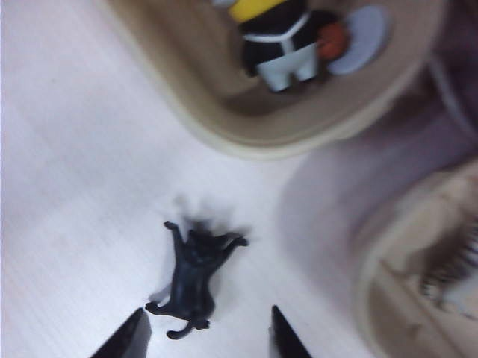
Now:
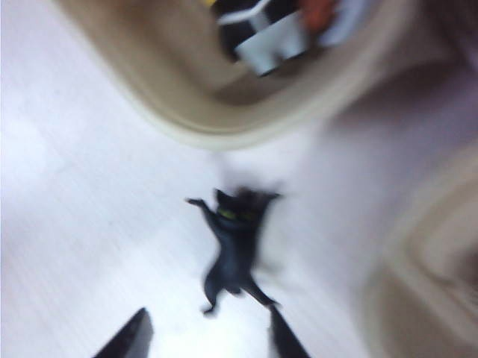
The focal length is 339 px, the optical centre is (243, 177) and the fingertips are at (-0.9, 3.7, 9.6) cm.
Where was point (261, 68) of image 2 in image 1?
[276, 85]
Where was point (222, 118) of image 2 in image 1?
[241, 128]
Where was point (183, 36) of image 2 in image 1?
[197, 42]
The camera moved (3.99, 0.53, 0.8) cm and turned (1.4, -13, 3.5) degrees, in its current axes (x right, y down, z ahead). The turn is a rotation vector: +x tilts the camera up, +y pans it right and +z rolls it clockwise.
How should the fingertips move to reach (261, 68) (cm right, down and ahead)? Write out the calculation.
Match in image 1: (276, 85)
Lens distortion: small
With the camera's turn undone = (276, 85) rotated by (-1.4, 13, -3.5) degrees = (350, 85)
Parallax in x = 350 - 261 = 89 px
Pixels from centre = 350 - 243 = 107 px
Depth = (focal length * move right - pixels from centre * move ahead) / parallax = (339 * 3.99 - 107 * 0.8) / 89 = (1352.61 - 85.6) / 89 = 1267.01 / 89 = 14.2 cm
Right of the camera = (x - centre x) * depth / focal length = (261 - 243) * 14.2 / 339 = 0.8 cm
Down from the camera = (y - centre y) * depth / focal length = (68 - 177) * 14.2 / 339 = -4.6 cm
From the fingertips = (right, down, depth) - fingertips = (0.8, -4.6, 14.2) - (-0.9, 3.7, 9.6) = (1.7, -8.3, 4.6) cm
Between the fingers? no
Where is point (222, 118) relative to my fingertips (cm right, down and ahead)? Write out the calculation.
Match in image 1: (241, 128)
Lens distortion: small
With the camera's turn undone = (241, 128) rotated by (-1.4, 13, -3.5) degrees = (316, 133)
Parallax in x = 316 - 222 = 94 px
Pixels from centre = 316 - 243 = 73 px
Depth = (focal length * move right - pixels from centre * move ahead) / parallax = (339 * 3.99 - 73 * 0.8) / 94 = (1352.61 - 58.4) / 94 = 1294.21 / 94 = 13.8 cm
Right of the camera = (x - centre x) * depth / focal length = (222 - 243) * 13.8 / 339 = -0.9 cm
Down from the camera = (y - centre y) * depth / focal length = (118 - 177) * 13.8 / 339 = -2.4 cm
From the fingertips = (right, down, depth) - fingertips = (-0.9, -2.4, 13.8) - (-0.9, 3.7, 9.6) = (0.0, -6.1, 4.2) cm
Between the fingers? no
